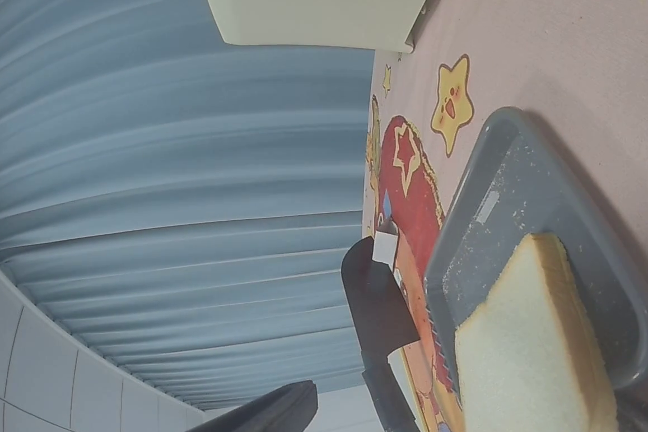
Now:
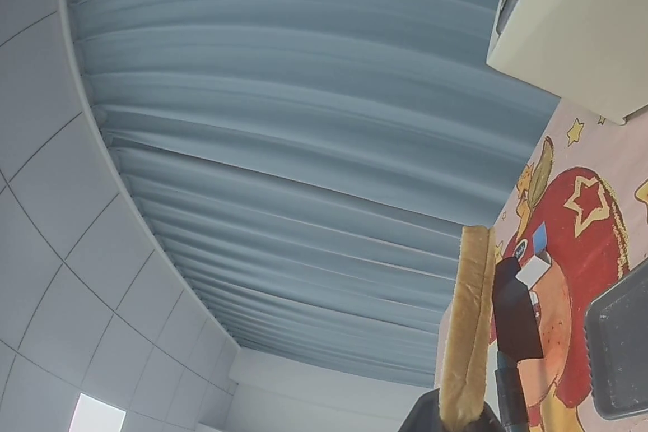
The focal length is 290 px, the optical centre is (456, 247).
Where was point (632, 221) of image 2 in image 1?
[436, 160]
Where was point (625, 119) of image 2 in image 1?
[410, 43]
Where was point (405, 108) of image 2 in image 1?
[253, 112]
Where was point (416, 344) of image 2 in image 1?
hidden
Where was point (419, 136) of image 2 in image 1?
[279, 136]
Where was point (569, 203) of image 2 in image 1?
[395, 160]
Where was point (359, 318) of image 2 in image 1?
[299, 338]
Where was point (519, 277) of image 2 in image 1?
[376, 258]
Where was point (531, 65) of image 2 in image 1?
[264, 24]
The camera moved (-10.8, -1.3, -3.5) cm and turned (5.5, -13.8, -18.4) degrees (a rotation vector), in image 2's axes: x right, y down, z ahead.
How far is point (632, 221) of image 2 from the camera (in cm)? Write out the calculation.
In image 1: (436, 160)
Lens distortion: too large to triangulate
Depth by eye ≈ 23.9 cm
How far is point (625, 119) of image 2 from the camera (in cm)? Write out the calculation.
In image 1: (410, 43)
Lens distortion: too large to triangulate
Depth by eye ≈ 26.4 cm
